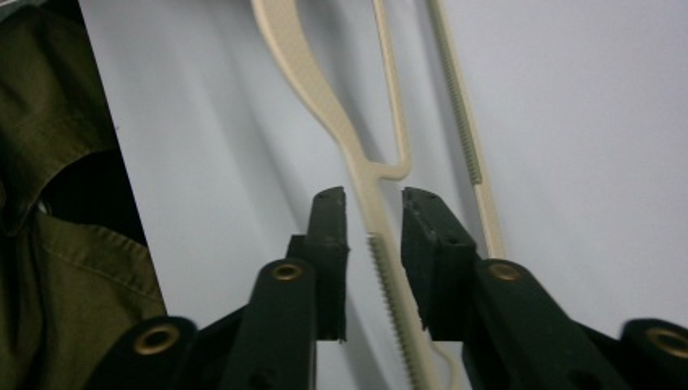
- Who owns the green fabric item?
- The photo can't tell me that.
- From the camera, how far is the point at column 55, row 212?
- 24.0 centimeters
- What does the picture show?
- A dark gripper is over long beige pieces with toothed edges on a white surface, with olive green fabric at the left.
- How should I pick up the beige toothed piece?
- Grip it gently on a smooth part of its shaft, avoiding the teeth and thin side arm.
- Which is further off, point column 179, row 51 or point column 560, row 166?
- point column 179, row 51
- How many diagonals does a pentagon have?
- A pentagon has five diagonals.
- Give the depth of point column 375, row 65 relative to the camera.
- 21.7 centimeters
